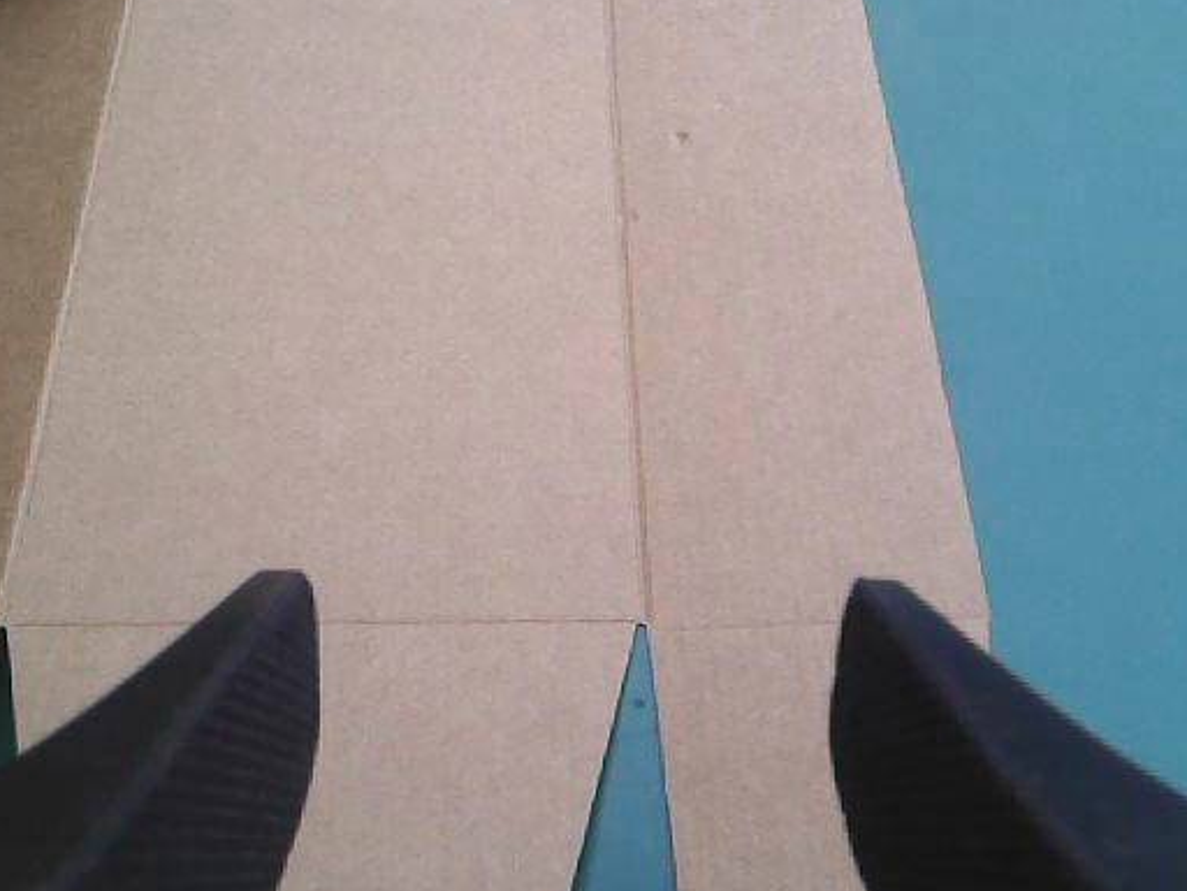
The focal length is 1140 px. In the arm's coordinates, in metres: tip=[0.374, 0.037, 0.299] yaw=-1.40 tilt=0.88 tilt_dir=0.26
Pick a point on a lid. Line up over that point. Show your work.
Lid: at (360, 270)
Spot straight below the gripper: (639, 872)
Offset right in the picture ≈ -0.095 m
Offset up in the picture ≈ 0.190 m
Picture right, in the arm's axes = (cos(yaw), sin(yaw)) = (cos(-1.40), sin(-1.40)) = (0.170, -0.985)
Picture up, in the arm's axes = (-sin(yaw), cos(yaw)) = (0.985, 0.170)
Move = offset right × picture right + offset up × picture up = -0.095 × (0.170, -0.985) + 0.190 × (0.985, 0.170) = (0.171, 0.126) m
New position = tip + move = (0.374, 0.037) + (0.171, 0.126) = (0.545, 0.163) m
Length of the move = √(0.171² + 0.126²) = 0.212 m
Lined up already (within 0.02 m)? 0.212 ≥ 0.02, so no
